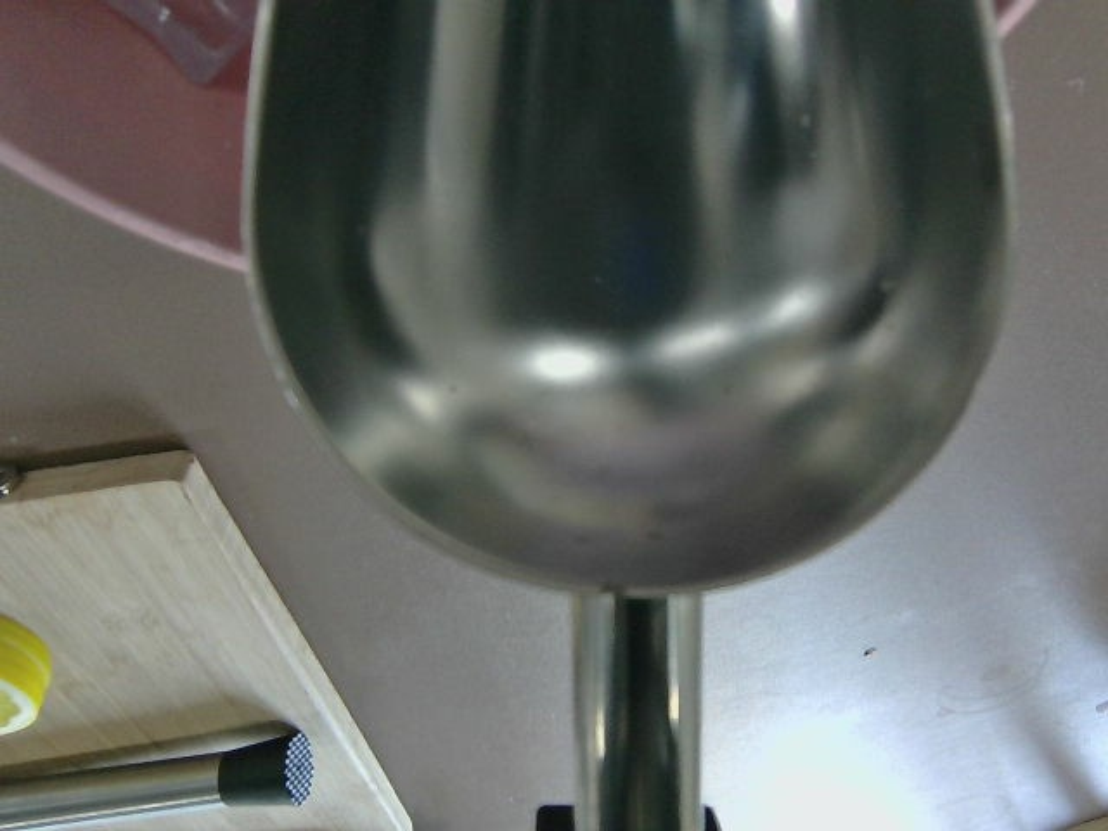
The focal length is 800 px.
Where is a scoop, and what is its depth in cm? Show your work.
Position in the image: (629, 277)
Edges: (260, 305), (998, 305)
Size in pixels = 998 - 260 = 738 px
True size ≈ 12.8 cm
Distance from the camera = focal length × true size / size in pixels = 800 × 12.8 / 738 = 13.9 cm
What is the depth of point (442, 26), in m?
0.127
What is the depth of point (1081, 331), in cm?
28.6
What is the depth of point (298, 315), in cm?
12.6
